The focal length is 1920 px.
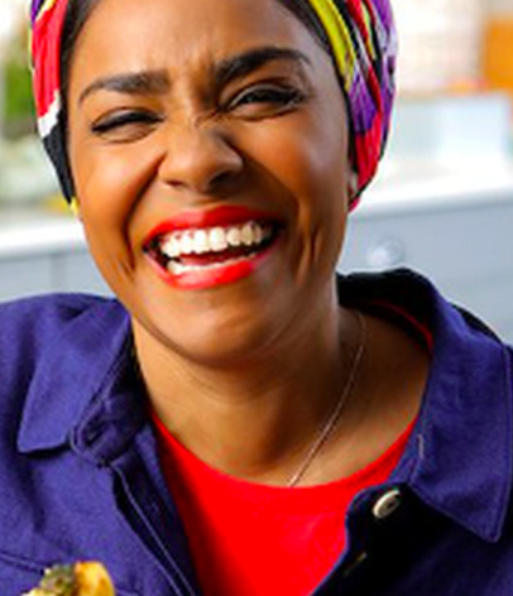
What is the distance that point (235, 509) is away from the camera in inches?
57.6

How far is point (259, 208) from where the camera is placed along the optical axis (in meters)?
1.39

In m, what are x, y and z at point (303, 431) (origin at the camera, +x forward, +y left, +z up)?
(1.50, -0.04, -0.10)

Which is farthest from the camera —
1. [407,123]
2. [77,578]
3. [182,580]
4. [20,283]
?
[407,123]

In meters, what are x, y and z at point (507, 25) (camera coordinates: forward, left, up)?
(5.76, -0.74, 0.81)

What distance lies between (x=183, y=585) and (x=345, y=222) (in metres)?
0.31

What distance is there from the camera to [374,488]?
136 cm

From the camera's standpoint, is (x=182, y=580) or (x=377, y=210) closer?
(x=182, y=580)

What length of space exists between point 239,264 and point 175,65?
0.49ft

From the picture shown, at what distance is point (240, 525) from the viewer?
4.76 ft

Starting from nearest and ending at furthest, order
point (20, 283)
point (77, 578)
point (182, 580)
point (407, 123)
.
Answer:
1. point (77, 578)
2. point (182, 580)
3. point (20, 283)
4. point (407, 123)

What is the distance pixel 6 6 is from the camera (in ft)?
14.3

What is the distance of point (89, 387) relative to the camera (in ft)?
4.94

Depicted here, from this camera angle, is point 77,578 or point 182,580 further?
point 182,580

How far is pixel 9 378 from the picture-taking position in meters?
1.54

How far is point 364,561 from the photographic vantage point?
1.34 m

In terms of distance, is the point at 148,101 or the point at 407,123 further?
the point at 407,123

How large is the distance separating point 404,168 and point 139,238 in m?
3.62

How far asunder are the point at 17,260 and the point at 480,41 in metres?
2.73

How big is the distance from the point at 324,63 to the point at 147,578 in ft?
1.33

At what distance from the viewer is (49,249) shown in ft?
11.5

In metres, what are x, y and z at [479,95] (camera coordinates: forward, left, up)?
(5.14, -0.59, 0.54)

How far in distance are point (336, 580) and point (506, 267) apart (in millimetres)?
3396
